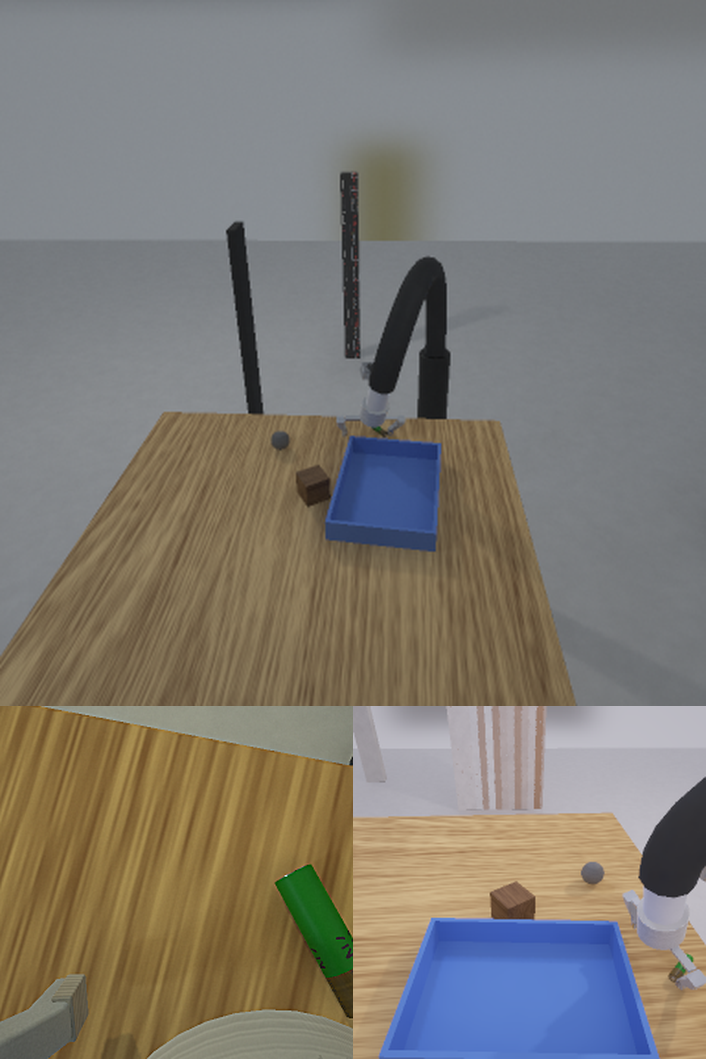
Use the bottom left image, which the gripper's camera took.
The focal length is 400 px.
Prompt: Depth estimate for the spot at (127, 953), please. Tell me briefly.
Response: The distance between the lens and the spot at (127, 953) is 15.4 centimeters.

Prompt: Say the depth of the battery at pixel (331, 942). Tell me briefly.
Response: From the viewpoint of this photo, the battery at pixel (331, 942) is 12.6 centimeters away.

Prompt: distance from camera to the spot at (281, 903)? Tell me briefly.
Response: The spot at (281, 903) appears at a camera distance of 14.4 centimeters.

